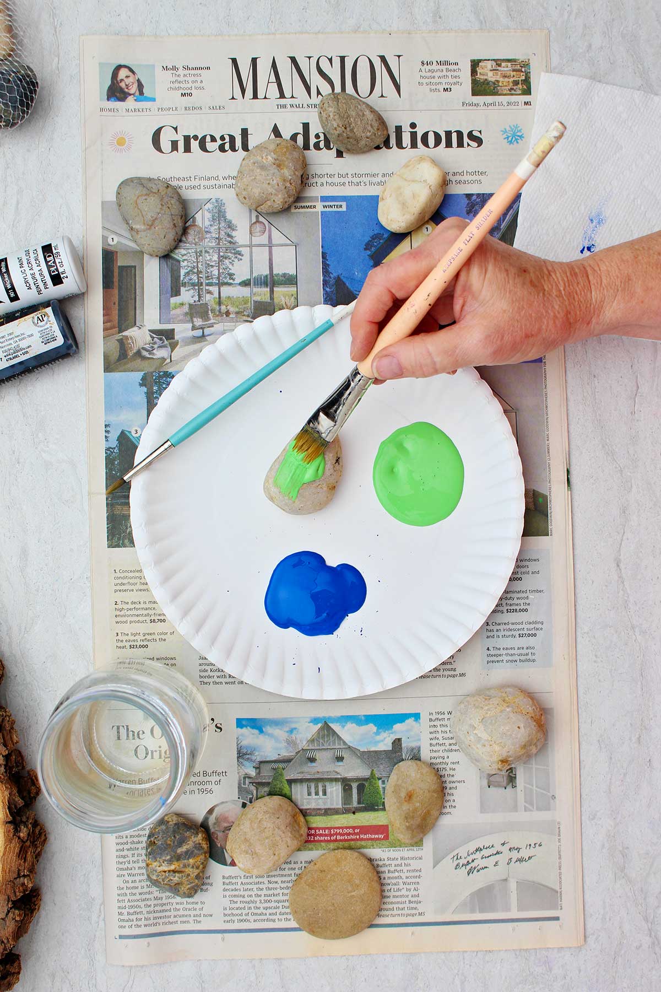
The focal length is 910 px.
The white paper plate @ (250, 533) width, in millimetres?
231
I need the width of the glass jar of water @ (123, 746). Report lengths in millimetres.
88
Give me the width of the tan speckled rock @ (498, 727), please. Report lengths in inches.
2.2
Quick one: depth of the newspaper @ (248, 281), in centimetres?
55.5
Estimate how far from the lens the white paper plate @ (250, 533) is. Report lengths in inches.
21.2
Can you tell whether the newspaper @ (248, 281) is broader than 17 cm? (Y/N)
Y
